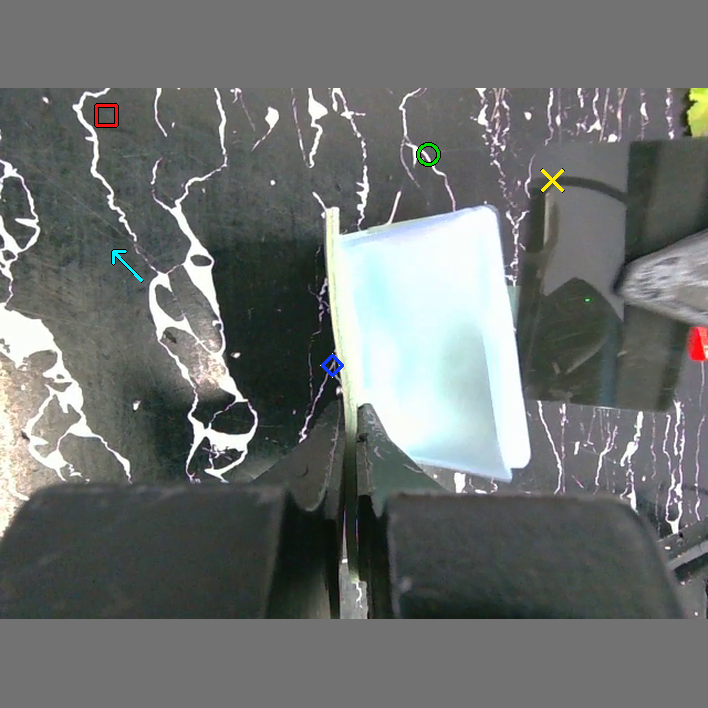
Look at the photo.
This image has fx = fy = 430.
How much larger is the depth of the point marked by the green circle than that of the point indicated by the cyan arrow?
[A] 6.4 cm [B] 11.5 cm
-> A
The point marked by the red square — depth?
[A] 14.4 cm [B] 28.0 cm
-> A
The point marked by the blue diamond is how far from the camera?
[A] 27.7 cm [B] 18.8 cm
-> B
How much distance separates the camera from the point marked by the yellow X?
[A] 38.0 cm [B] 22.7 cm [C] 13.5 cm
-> C
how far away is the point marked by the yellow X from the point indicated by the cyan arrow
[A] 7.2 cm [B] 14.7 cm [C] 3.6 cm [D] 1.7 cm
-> B
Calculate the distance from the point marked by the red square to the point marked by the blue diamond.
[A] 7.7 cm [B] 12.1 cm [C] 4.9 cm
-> B
